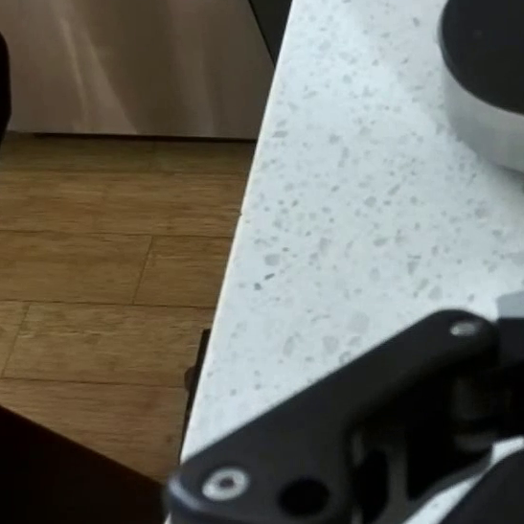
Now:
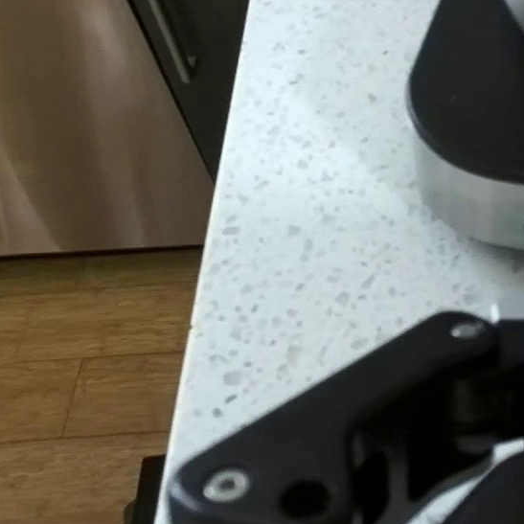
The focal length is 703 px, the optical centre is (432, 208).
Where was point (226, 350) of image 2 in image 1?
[269, 235]
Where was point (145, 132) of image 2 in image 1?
[217, 26]
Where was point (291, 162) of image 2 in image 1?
[337, 76]
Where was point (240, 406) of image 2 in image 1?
[277, 284]
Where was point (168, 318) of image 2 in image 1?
[231, 206]
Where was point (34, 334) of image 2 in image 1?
[111, 209]
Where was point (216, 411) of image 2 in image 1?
[257, 285]
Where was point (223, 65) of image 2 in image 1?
out of view
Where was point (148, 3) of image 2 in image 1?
out of view
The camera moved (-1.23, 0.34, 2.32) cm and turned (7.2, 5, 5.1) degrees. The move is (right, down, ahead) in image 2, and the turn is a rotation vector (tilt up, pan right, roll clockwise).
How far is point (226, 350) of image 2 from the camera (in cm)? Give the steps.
In image 1: (269, 235)
Lens distortion: small
Without the rotation = (269, 235) rotated by (-7.2, -5, -5.1) degrees = (207, 344)
Shift in x = 207 - 226 = -19 px
Pixels from centre = 207 - 432 = -225 px
Depth = (focal length * move right - pixels from centre * move ahead) / shift = (703 * (-1.23) - (-225) * 2.32) / (-19) = (-864.69 - (-522)) / (-19) = -342.69 / (-19) = 18.0 cm
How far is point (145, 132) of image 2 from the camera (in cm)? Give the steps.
In image 1: (217, 26)
Lens distortion: small
Without the rotation = (217, 26) rotated by (-7.2, -5, -5.1) degrees = (142, 136)
Shift in y = 136 - 132 = 4 px, too small to triangulate
Estimated depth: about 99.7 cm
